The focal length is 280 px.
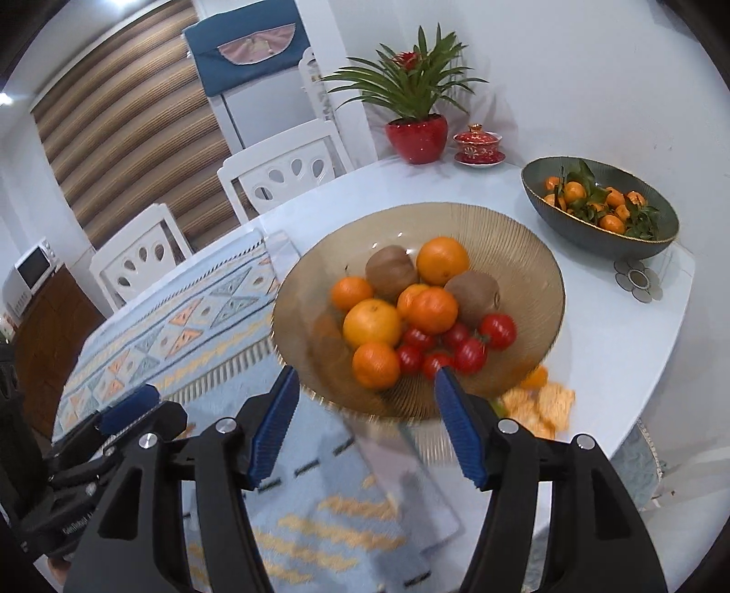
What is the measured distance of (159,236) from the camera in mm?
683

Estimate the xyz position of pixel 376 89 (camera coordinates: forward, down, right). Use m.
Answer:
(0.510, -0.483, 0.026)

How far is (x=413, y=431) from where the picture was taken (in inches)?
8.48

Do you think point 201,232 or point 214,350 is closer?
point 214,350

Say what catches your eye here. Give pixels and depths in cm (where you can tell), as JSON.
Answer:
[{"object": "red potted plant", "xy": [415, 132], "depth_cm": 55.7}, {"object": "amber ribbed glass bowl", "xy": [511, 237]}, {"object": "red lidded cup", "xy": [479, 142], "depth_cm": 48.1}]

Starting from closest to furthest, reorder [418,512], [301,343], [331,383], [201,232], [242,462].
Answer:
1. [242,462]
2. [418,512]
3. [331,383]
4. [301,343]
5. [201,232]

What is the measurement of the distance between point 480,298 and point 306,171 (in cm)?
68.7

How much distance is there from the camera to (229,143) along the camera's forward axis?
0.962 m

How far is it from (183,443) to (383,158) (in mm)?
814

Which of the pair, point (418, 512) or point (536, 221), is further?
point (536, 221)

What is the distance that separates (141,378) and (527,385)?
0.514 m

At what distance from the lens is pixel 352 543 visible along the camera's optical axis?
5.78 inches

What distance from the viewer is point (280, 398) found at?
3.69 inches

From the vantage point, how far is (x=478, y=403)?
8.9 cm

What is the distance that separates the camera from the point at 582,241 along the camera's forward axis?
0.257 metres

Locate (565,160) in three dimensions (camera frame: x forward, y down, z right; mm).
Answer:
(357, -248, 351)

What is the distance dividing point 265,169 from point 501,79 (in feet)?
2.129

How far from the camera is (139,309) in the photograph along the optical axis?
51.4 cm
